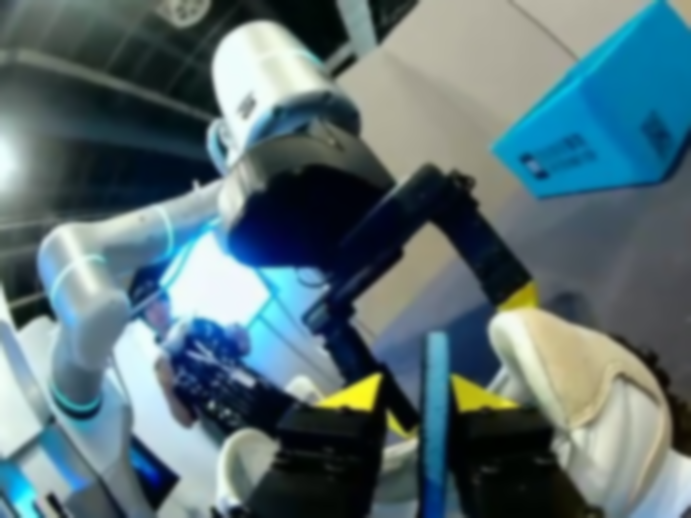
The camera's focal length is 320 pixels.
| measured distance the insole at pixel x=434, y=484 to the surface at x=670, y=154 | 38 centimetres |
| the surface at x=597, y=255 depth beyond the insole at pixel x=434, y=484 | 16 centimetres |
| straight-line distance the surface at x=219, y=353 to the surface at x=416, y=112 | 170 centimetres |
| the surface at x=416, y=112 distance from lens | 173 centimetres |
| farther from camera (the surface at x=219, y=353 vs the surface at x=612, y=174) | the surface at x=219, y=353 |
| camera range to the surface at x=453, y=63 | 158 centimetres |
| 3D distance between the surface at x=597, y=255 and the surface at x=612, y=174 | 12 centimetres |
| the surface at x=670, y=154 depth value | 18 centimetres |
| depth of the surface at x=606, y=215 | 26 centimetres |
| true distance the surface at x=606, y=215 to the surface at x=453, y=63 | 179 centimetres |
